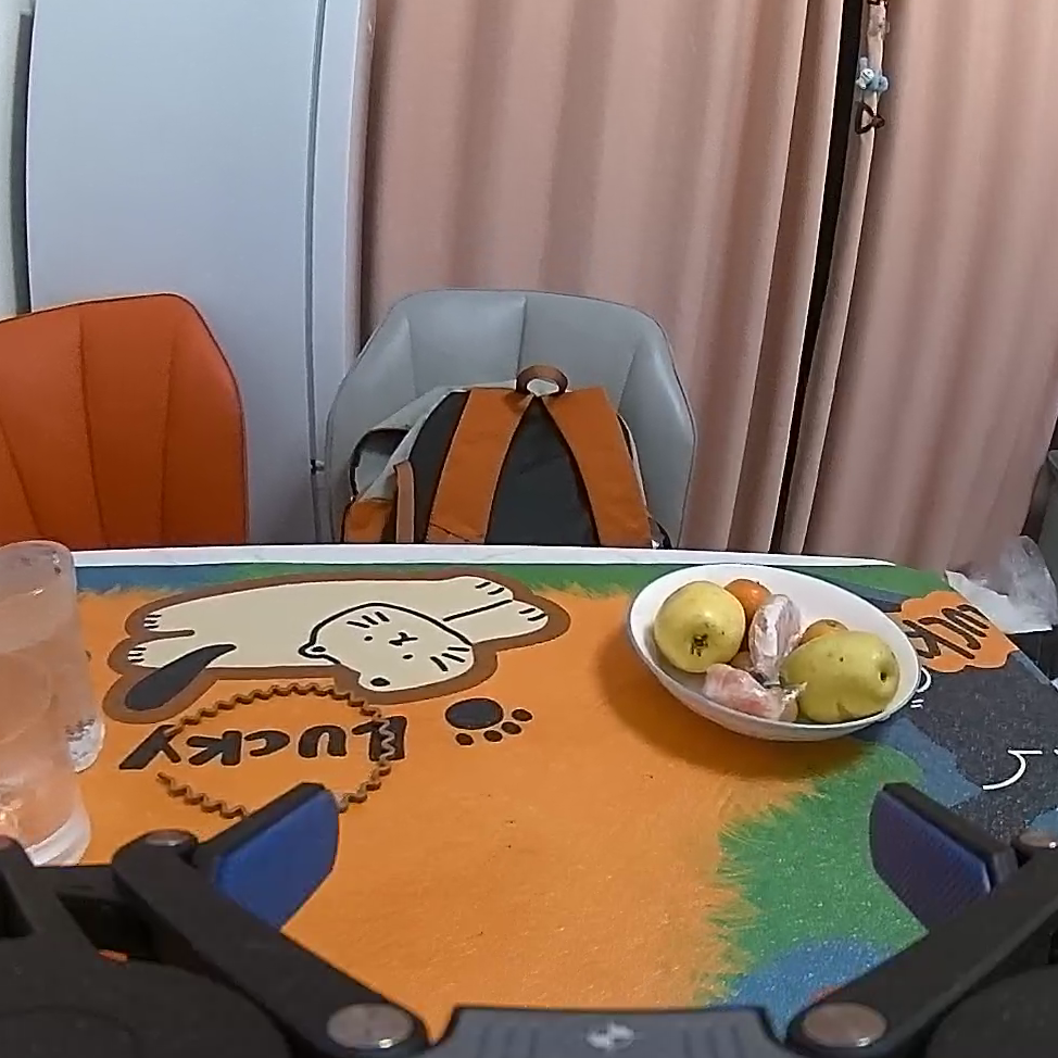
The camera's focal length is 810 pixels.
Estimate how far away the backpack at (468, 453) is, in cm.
100.4
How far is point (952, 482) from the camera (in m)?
2.033
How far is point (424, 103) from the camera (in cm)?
137.9
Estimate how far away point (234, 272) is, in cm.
105.8
